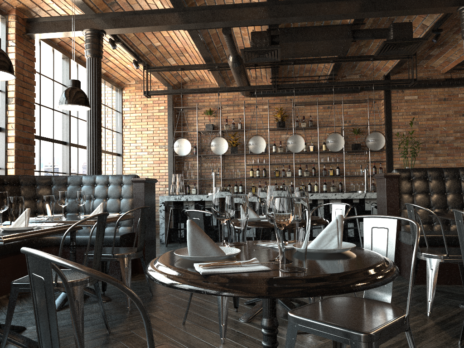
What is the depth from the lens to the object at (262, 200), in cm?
338.6
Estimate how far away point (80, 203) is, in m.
3.80
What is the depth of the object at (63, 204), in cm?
359.4
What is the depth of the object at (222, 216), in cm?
159.1
